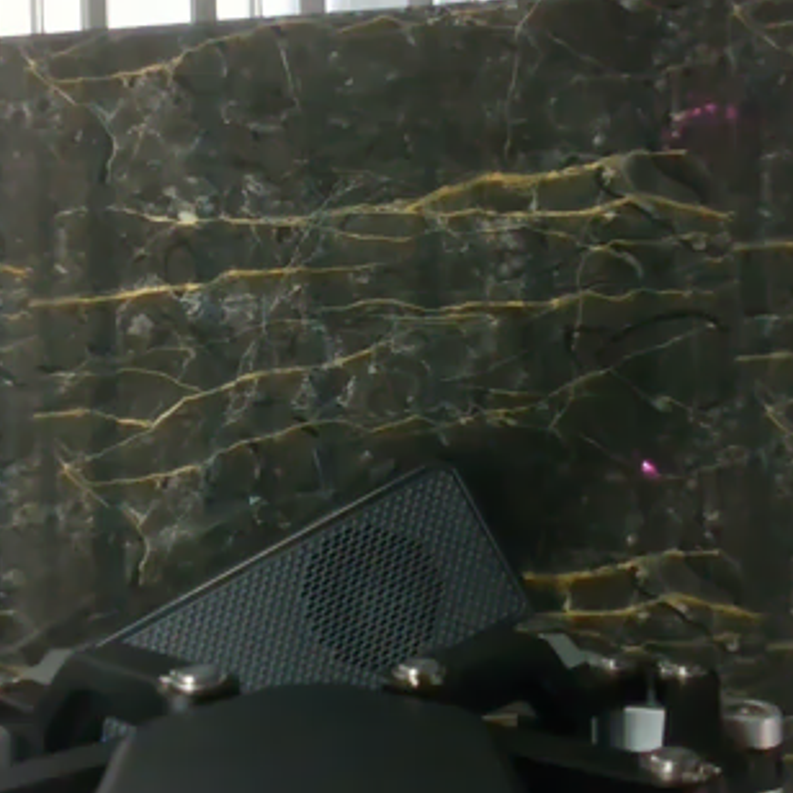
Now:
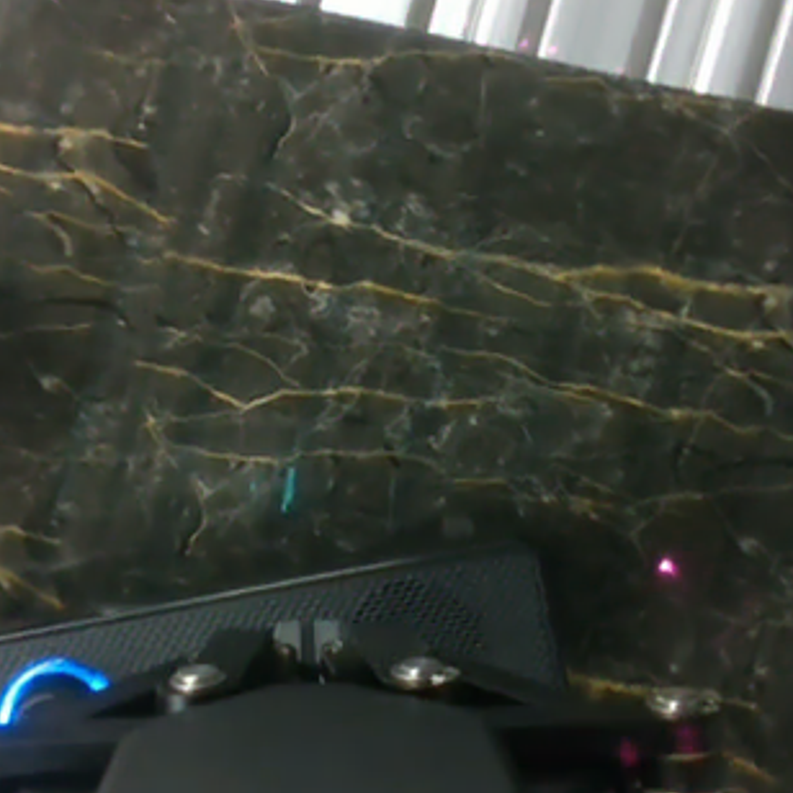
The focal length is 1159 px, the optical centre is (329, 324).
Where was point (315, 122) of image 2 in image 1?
[135, 135]
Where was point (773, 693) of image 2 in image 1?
[730, 535]
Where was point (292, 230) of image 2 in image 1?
[145, 244]
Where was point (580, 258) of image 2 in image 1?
[423, 186]
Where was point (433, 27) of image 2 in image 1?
[220, 13]
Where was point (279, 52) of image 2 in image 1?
[81, 80]
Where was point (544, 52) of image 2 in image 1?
[330, 6]
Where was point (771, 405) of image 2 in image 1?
[640, 267]
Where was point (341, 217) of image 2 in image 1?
[187, 217]
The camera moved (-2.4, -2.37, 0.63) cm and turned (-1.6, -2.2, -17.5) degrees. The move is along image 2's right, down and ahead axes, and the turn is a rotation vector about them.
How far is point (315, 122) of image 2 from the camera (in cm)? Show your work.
Same point in image 1: (135, 135)
Lens distortion: small
With the camera's turn undone = (135, 135) rotated by (1.6, 2.2, 17.5) degrees = (249, 60)
Disparity in x = 249 - 315 = -66 px
Pixels from centre = 249 - 329 = -80 px
Depth = (focal length * move right - pixels from centre * move ahead) / disparity = (1159 * (-2.4) - (-80) * 0.63) / (-66) = (-2781.6 - (-50.4)) / (-66) = -2731.2 / (-66) = 41.4 cm
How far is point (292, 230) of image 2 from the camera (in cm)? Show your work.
Same point in image 1: (145, 244)
Lens distortion: small
With the camera's turn undone = (145, 244) rotated by (1.6, 2.2, 17.5) degrees = (227, 168)
Disparity in x = 227 - 292 = -65 px
Pixels from centre = 227 - 329 = -102 px
Depth = (focal length * move right - pixels from centre * move ahead) / disparity = (1159 * (-2.4) - (-102) * 0.63) / (-65) = (-2781.6 - (-64.26)) / (-65) = -2717.34 / (-65) = 41.8 cm
